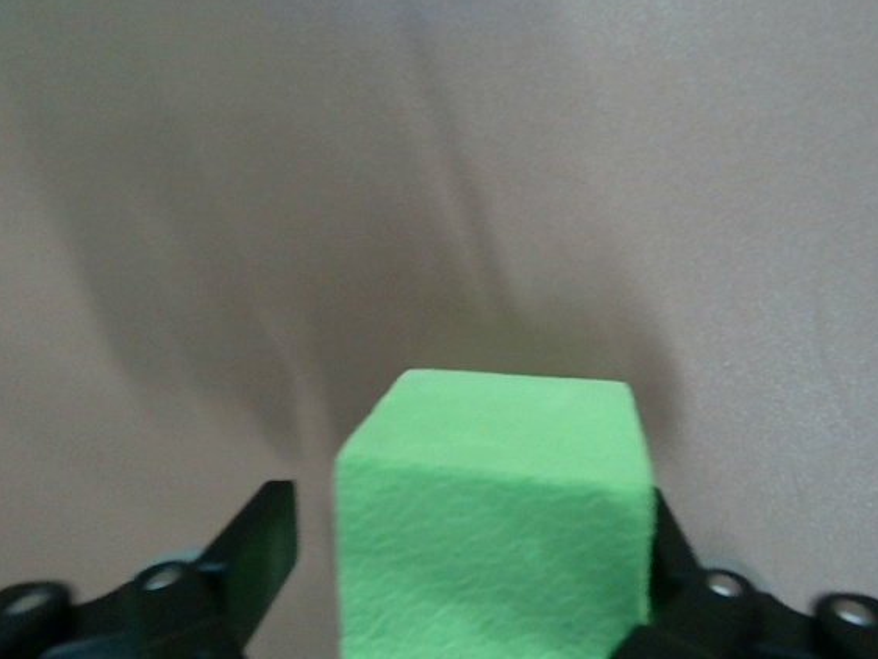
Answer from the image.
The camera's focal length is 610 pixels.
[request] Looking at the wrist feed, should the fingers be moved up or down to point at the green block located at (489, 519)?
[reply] Up
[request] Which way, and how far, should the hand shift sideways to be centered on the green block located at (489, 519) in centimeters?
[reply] Right: 0.8 cm
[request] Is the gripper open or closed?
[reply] Open
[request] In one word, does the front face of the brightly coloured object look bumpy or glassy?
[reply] Bumpy
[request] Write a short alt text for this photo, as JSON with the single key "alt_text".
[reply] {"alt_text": "A bright green block near the black fingers of a gripper, with soft shadows on a plain greyish surface."}
